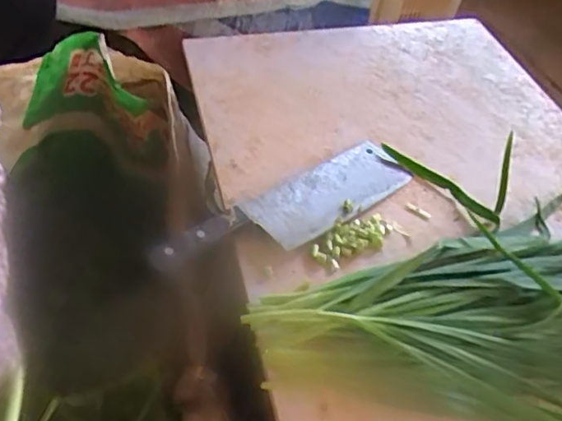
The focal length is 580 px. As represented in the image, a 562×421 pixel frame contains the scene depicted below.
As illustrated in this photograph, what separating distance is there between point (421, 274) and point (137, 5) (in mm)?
522

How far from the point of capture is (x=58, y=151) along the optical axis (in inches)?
29.26

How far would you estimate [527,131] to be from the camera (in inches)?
24.99

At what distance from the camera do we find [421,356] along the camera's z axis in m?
0.409

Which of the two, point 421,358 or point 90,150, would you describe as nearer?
point 421,358

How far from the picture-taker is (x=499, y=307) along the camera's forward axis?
438 mm

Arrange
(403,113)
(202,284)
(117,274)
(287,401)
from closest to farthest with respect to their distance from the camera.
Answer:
(287,401) < (202,284) < (403,113) < (117,274)

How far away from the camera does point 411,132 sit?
2.027 ft

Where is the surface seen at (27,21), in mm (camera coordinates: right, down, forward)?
(-245, -182, 561)

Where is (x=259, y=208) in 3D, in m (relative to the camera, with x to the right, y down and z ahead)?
(-0.019, -0.002, 0.517)

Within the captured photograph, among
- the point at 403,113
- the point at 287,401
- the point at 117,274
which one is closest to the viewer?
the point at 287,401

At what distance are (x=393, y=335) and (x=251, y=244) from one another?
0.147 meters

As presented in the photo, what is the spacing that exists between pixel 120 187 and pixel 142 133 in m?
0.090

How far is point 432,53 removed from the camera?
0.727 meters

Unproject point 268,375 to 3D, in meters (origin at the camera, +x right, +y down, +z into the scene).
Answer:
(-0.009, 0.118, 0.416)

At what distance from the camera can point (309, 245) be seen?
49.7cm

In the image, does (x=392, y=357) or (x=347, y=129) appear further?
(x=347, y=129)

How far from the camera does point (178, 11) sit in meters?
0.755

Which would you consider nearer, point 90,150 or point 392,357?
point 392,357

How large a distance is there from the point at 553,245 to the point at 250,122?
31.5 cm

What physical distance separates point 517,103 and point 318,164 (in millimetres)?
263

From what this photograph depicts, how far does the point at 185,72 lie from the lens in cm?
69.9
